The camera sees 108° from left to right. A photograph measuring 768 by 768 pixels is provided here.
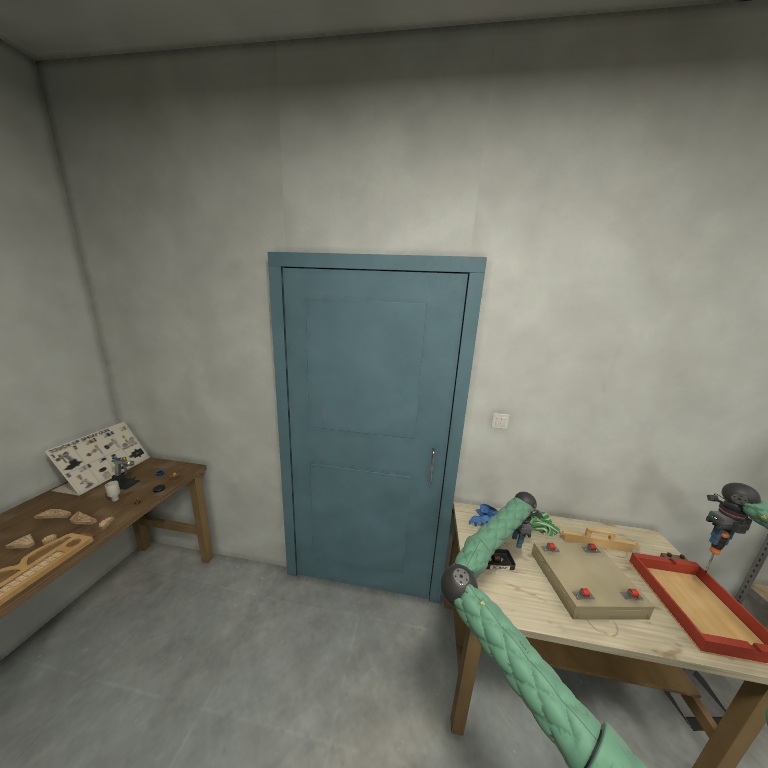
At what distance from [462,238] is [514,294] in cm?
37.3

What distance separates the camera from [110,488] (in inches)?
59.70

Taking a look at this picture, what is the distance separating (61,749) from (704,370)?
133.17 inches

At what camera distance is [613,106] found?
112.6 cm

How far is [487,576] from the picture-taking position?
124.1 cm

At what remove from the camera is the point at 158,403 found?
73.46 inches

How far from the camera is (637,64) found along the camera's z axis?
1.083 metres

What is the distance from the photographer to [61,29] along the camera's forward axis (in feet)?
4.059

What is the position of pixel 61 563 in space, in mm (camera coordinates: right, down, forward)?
(-1383, 770, 1183)

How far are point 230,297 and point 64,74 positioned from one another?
1.331 meters

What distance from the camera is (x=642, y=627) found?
1.067m

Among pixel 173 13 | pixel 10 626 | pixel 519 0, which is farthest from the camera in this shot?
pixel 10 626

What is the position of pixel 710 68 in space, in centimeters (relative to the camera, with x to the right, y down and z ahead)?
(124.9, -120.7, 105.6)

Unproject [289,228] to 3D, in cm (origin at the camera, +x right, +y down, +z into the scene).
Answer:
(-49.4, -81.3, 144.2)

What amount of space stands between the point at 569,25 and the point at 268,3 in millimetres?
1187

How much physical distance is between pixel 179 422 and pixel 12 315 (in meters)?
0.924

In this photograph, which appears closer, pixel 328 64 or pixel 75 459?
pixel 328 64

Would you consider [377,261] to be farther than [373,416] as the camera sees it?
No

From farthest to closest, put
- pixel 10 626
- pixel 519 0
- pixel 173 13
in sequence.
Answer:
pixel 10 626 → pixel 173 13 → pixel 519 0

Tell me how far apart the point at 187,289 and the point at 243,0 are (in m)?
1.244

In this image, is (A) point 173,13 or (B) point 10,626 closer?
(A) point 173,13

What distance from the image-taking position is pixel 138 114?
1.408 meters

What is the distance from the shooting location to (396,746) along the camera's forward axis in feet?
4.126
